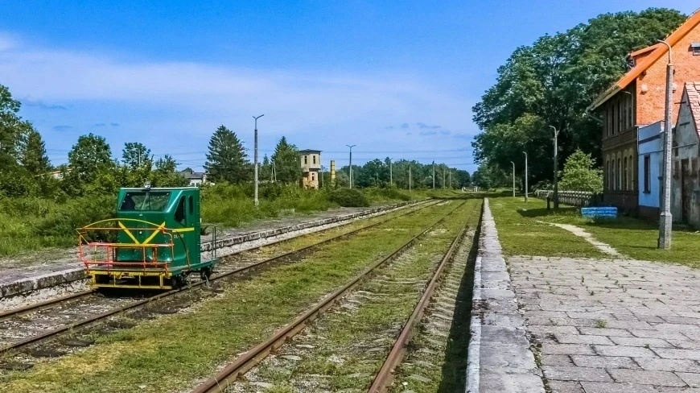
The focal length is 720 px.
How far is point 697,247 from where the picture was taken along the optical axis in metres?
19.8

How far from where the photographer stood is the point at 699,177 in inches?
1029

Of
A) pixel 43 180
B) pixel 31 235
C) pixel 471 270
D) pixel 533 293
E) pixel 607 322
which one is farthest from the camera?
pixel 43 180

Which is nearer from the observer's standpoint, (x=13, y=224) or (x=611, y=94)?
(x=13, y=224)

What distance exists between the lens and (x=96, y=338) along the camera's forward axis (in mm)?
8742

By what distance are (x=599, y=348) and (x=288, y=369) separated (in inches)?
129

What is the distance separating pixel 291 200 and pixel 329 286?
36.5 metres

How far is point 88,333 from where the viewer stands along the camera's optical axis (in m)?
9.12

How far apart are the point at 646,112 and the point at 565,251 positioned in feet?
62.3

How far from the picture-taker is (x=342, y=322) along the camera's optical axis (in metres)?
9.92

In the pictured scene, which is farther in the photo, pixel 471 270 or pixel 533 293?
pixel 471 270

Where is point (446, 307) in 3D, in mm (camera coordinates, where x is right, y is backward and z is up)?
(1531, -11414, -1762)

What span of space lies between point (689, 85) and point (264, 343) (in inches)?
1026

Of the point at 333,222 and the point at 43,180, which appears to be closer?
the point at 333,222

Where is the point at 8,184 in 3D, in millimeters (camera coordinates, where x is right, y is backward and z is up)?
(-19154, -40188, 699)

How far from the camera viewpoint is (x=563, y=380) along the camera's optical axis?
6297 millimetres

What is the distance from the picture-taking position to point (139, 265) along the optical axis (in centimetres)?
1227

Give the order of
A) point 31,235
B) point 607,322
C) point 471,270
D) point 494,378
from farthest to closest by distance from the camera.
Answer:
1. point 31,235
2. point 471,270
3. point 607,322
4. point 494,378

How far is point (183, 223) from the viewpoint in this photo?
12.9 m

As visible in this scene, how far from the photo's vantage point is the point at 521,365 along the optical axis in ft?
22.0

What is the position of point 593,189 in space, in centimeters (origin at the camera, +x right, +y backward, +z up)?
(1561, -4597, 44)

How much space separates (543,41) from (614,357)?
2678 inches

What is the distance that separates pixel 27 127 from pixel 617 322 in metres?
78.8
